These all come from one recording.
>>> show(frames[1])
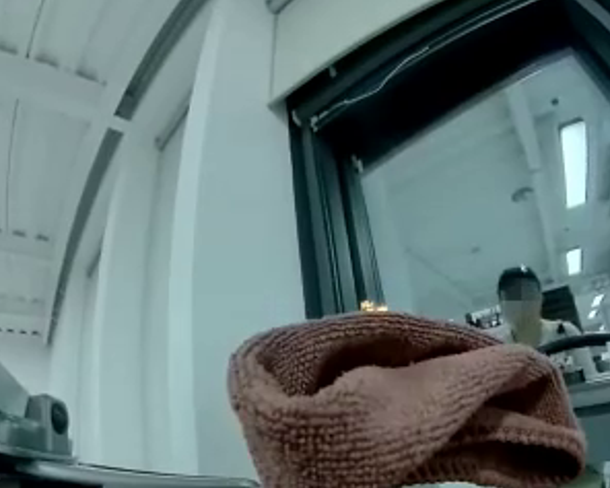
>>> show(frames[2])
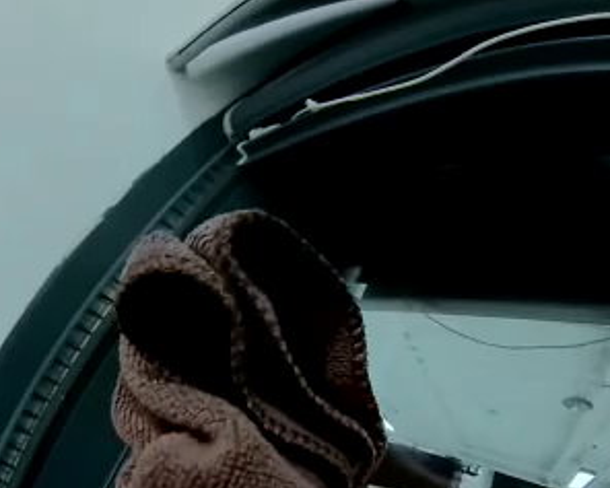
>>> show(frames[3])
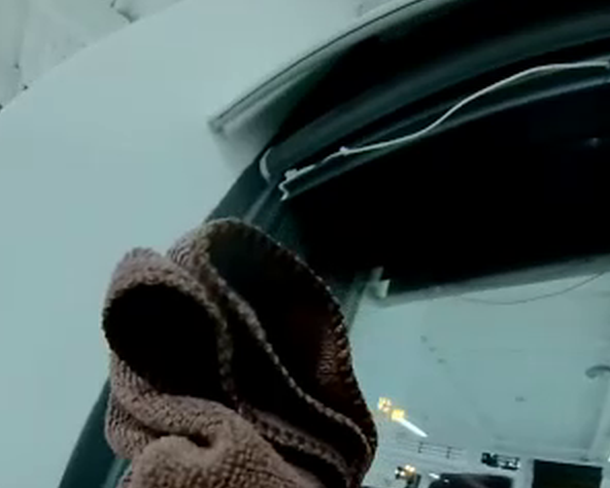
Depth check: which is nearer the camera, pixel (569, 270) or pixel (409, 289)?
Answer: Pixel (569, 270) is nearer the lens.
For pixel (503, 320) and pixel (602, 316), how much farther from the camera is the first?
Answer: It's 18.3 inches farther away.
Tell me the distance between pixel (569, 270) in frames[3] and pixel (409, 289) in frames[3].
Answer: ~9.5 inches
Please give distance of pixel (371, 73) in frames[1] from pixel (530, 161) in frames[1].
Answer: Straight line: 86.1 inches.
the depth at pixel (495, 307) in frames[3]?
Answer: Somewhere near 74.7 inches.
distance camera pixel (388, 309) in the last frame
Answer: It's about 22.1 inches away.
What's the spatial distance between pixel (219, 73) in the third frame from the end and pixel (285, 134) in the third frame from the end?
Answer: About 8.5 inches.
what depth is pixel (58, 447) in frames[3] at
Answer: Its depth is about 7.7 inches.
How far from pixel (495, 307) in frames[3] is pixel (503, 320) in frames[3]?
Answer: ~5.9 inches
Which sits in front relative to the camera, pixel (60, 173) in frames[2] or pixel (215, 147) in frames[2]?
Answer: The nearer one is pixel (60, 173) in frames[2].
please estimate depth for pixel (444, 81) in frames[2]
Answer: That's 6.4 inches.
